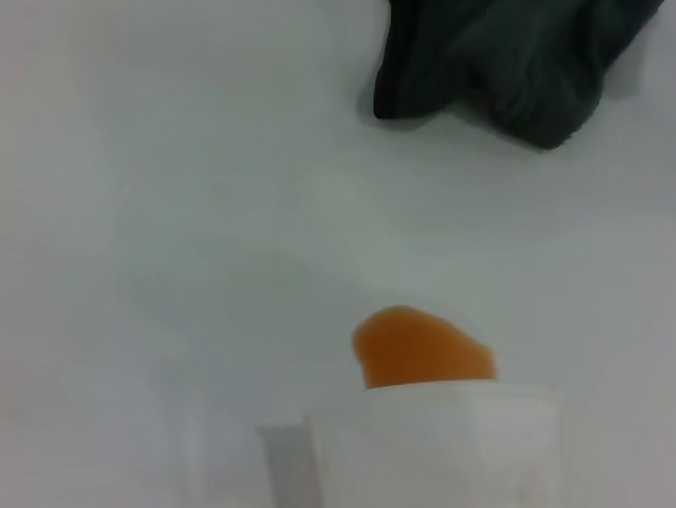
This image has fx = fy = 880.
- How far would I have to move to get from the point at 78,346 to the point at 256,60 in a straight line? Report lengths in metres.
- Roughly 0.134 metres.
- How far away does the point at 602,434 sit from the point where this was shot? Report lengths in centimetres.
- Roughly 30.1 centimetres.
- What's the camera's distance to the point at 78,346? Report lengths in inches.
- Roughly 11.2 inches.
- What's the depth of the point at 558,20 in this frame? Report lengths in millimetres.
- Roughly 345 millimetres.
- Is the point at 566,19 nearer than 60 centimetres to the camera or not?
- Yes.
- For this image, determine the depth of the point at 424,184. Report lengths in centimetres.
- Roughly 33.3 centimetres.
